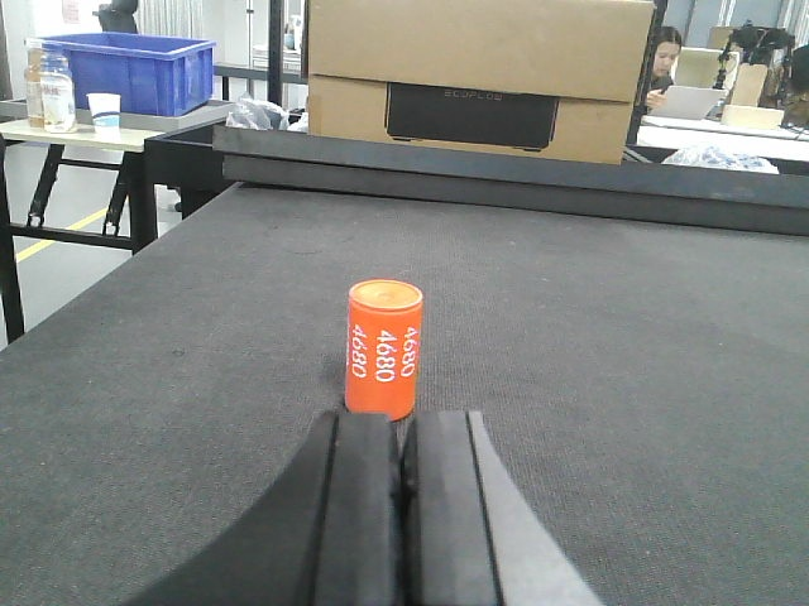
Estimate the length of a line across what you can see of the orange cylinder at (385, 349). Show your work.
True size ≈ 4.5 cm
Edges: (346, 348), (419, 351)
Size in the image = √((419 - 346)² + (351 - 348)²) = 73 px
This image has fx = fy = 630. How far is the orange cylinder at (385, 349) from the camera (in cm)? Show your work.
Distance = focal length × true size / size in the image = 630 × 4.5 / 73 = 38.8 cm
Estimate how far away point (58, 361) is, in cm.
44.3
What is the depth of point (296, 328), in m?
0.508
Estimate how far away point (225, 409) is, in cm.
39.6
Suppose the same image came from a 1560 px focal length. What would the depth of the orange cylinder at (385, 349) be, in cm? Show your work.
Distance = focal length × true size / size in the image = 1560 × 4.5 / 73 = 96.2 cm
